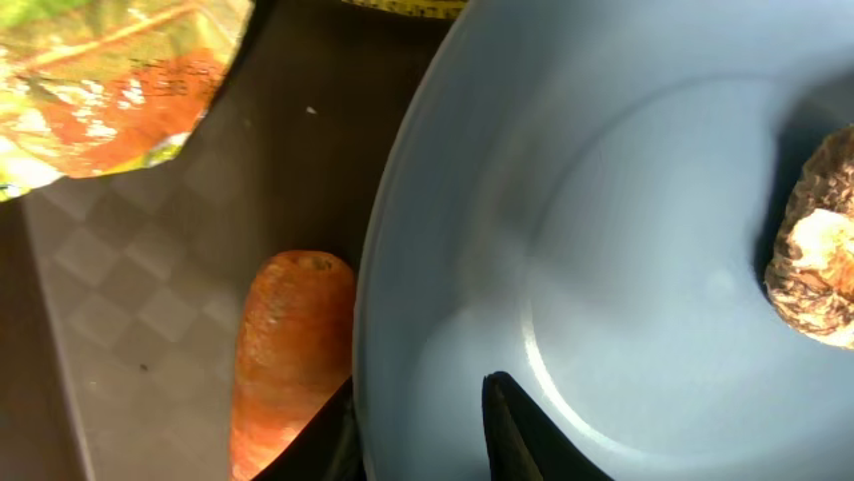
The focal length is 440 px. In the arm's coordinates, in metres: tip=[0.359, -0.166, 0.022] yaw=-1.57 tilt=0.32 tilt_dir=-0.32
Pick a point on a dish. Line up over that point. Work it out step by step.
Dish: pixel (618, 122)
Where the gripper would land: (424, 384)
Error right in the picture ≈ 0.051 m
Error up in the picture ≈ 0.062 m
Picture right, in the arm's axes = (cos(yaw), sin(yaw)) = (cos(-1.57), sin(-1.57)) = (0.001, -1.000)
Picture up, in the arm's axes = (-sin(yaw), cos(yaw)) = (1.000, 0.001)
Move = error right × picture right + error up × picture up = 0.051 × (0.001, -1.000) + 0.062 × (1.000, 0.001) = (0.062, -0.051) m
Goal = tip + move = (0.359, -0.166) + (0.062, -0.051) = (0.421, -0.217) m
Length of the move = √(0.062² + (-0.051)²) = 0.080 m
Lined up already (within 0.02 m)? 0.080 ≥ 0.02, so no
